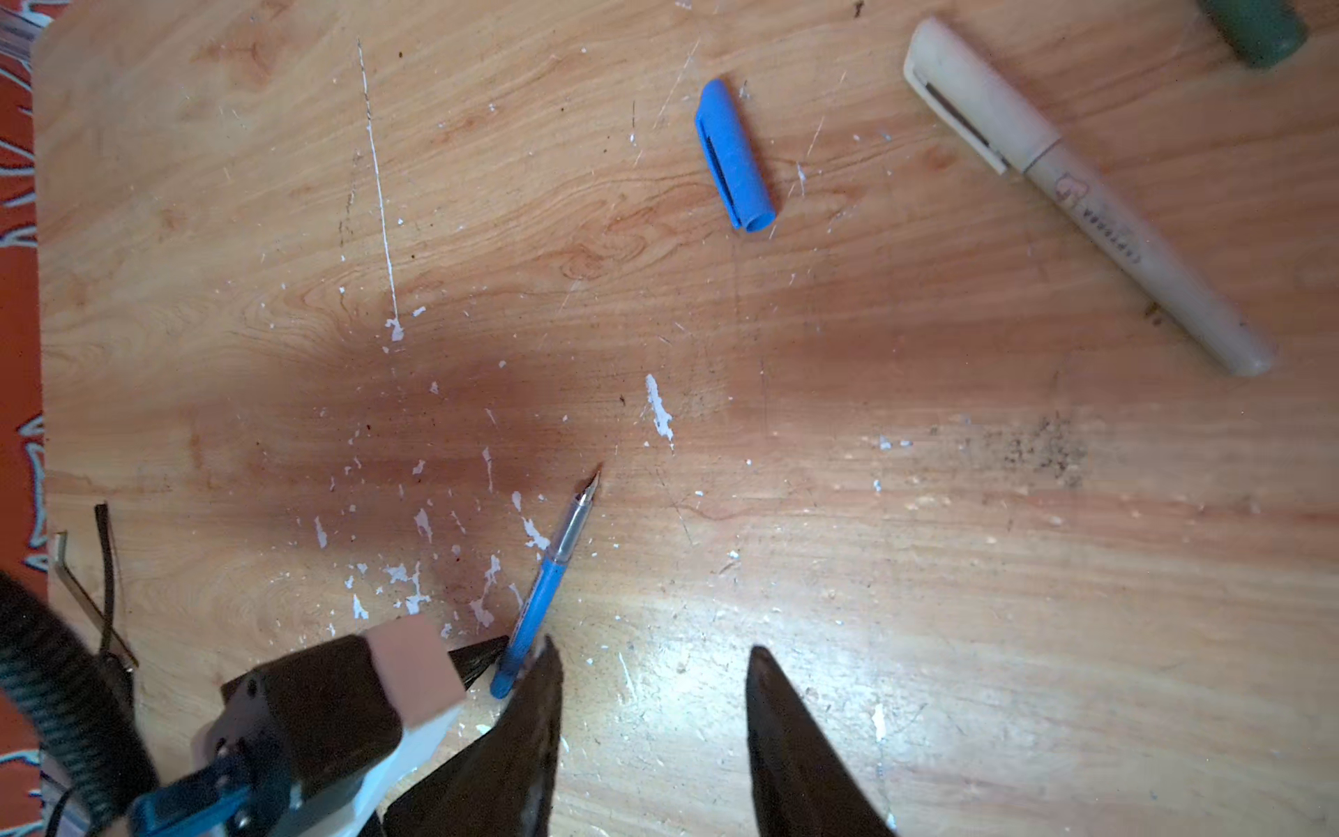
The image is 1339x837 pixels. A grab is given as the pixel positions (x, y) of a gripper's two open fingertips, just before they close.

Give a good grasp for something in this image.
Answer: [[691, 190], [778, 133]]

